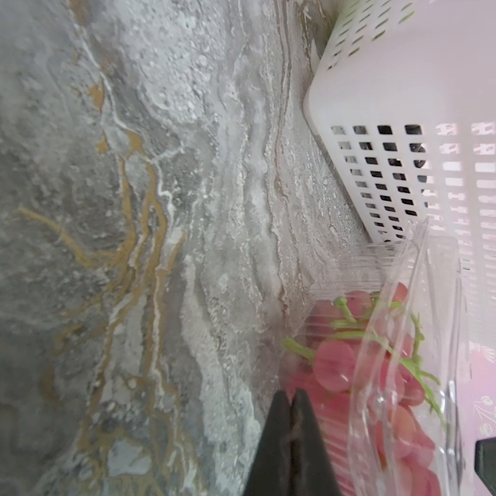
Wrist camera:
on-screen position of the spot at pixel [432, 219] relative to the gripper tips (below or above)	Above.
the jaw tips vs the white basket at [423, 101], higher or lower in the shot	Lower.
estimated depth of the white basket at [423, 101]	0.134 meters.
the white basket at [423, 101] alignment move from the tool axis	Right by 0.055 meters / up by 0.070 meters.
